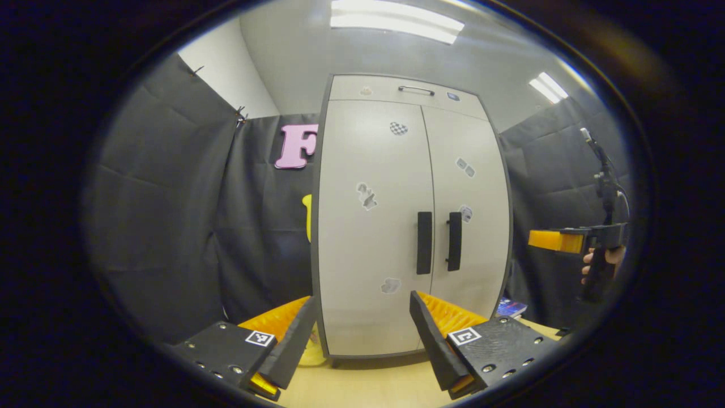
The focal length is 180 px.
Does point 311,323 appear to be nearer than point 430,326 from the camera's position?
No

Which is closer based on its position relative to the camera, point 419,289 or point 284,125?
point 419,289

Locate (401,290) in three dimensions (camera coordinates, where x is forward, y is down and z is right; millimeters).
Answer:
(369, 219, 92)

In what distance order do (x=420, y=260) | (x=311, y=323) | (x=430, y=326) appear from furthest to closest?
(x=420, y=260), (x=311, y=323), (x=430, y=326)

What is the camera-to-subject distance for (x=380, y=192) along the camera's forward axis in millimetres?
390

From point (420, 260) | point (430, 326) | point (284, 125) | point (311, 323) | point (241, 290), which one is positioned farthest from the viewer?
point (284, 125)

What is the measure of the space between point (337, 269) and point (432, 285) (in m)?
0.23

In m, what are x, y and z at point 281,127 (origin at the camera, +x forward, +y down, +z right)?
(1.045, -0.609, -0.541)

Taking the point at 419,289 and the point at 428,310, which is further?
the point at 419,289

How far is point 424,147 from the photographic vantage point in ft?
1.34

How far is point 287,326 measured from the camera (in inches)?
3.43

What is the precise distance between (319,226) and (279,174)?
2.381ft

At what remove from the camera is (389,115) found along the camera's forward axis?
1.365 feet

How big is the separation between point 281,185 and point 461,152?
0.88m

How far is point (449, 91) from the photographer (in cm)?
44.2

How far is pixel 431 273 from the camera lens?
14.77 inches

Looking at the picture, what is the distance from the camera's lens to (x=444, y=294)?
0.37 metres

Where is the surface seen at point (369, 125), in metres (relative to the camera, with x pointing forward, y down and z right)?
(0.408, -0.228, 0.020)

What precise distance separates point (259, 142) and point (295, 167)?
35.7 cm

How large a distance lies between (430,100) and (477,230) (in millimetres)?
447

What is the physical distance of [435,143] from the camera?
1.348 feet

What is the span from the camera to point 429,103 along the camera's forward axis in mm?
430

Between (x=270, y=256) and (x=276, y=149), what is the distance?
2.360ft
